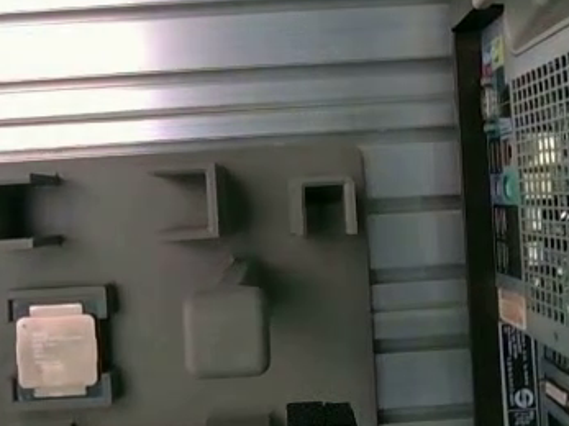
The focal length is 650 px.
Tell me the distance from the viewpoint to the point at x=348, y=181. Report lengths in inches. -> 12.9 in
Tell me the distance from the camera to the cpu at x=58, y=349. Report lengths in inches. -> 13.8 in
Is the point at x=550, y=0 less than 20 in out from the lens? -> yes
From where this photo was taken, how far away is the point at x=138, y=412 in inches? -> 14.5 in
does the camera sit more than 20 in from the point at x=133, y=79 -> no
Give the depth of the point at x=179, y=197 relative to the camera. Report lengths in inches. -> 14.4 in
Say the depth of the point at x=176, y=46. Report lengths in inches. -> 14.5 in
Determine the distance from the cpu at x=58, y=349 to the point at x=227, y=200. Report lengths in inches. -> 4.8 in
